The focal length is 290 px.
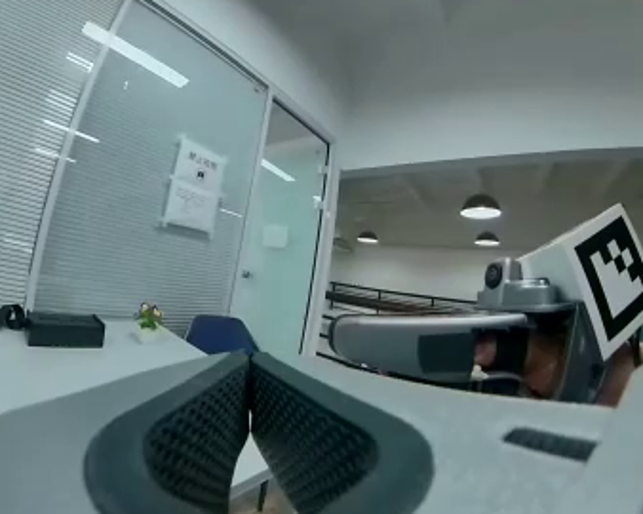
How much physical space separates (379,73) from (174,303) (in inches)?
105.44

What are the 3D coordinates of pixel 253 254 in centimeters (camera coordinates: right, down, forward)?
(-42.0, -1.3, 178.1)

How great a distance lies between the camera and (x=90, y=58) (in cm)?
75.7

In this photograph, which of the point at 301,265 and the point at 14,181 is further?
the point at 301,265

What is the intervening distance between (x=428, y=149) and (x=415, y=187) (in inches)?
92.93

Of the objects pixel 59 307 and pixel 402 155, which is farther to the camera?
pixel 402 155

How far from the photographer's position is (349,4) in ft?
6.984

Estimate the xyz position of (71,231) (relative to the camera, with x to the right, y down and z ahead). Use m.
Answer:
(-0.957, -0.073, 0.839)

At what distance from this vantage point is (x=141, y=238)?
3.642 ft

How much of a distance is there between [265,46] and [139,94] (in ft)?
3.497

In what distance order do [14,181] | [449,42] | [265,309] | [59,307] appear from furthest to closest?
[449,42], [265,309], [59,307], [14,181]

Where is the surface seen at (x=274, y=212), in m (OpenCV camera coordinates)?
(-0.312, -0.305, 1.938)

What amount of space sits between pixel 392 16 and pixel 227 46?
175.9 centimetres

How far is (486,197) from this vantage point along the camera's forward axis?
10.588 ft

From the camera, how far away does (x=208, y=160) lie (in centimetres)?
136.0

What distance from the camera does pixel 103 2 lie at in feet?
2.386

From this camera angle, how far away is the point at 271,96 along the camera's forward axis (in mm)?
1711

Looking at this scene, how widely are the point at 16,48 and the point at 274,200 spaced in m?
1.673

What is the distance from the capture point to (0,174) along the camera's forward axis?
0.570 metres

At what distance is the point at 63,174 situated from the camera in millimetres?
777

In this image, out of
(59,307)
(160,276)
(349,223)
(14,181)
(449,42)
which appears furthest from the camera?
(349,223)

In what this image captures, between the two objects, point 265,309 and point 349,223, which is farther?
point 349,223

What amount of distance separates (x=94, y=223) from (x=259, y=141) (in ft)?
3.647
